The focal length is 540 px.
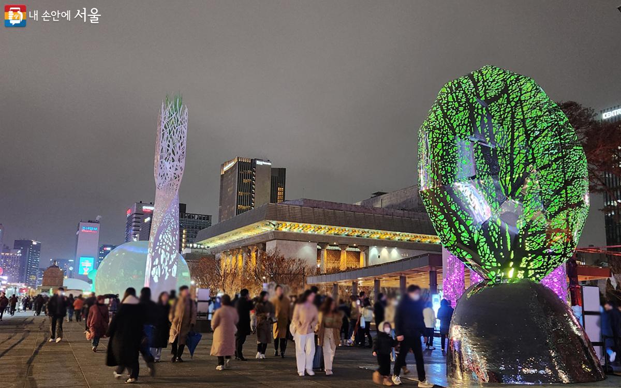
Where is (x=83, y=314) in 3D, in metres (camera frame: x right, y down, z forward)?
(-5.76, 3.06, 13.70)

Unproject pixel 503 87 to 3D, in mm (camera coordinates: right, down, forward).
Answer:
(3566, -1977, 9977)

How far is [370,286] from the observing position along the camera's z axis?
50.0 m

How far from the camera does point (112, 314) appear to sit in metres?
8.96

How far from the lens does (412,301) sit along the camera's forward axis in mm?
7695

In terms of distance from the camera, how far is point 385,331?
29.8 ft

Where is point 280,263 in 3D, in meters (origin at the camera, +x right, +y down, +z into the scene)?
(-3.59, 8.39, 65.00)

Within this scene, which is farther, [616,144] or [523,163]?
[616,144]

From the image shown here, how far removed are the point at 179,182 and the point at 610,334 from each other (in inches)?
512

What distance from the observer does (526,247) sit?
932 cm

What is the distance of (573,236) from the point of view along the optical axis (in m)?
9.58

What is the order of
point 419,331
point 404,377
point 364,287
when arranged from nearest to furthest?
point 419,331 < point 404,377 < point 364,287

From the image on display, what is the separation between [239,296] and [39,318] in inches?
1263

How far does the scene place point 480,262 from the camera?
9.64 m

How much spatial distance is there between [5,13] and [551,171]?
21097 mm

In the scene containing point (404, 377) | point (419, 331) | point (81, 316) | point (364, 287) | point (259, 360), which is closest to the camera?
point (419, 331)

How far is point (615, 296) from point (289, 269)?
45.2m

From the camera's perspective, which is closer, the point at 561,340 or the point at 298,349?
the point at 561,340

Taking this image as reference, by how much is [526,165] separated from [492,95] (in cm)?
148

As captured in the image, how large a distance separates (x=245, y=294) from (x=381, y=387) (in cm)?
393

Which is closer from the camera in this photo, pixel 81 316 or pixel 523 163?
pixel 523 163

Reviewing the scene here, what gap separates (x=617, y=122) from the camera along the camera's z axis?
21.8 meters

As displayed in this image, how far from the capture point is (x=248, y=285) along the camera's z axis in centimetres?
6312
